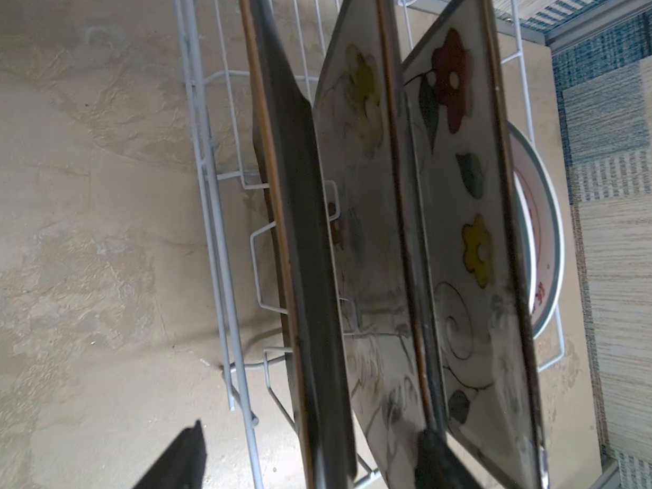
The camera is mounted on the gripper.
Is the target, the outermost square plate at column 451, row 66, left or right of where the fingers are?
Right.

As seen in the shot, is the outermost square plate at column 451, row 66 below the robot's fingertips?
No.

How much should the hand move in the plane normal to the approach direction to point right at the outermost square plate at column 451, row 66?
Right 2.6 inches and up 3.3 inches.

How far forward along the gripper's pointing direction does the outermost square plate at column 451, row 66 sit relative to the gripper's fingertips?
~4.9 inches.

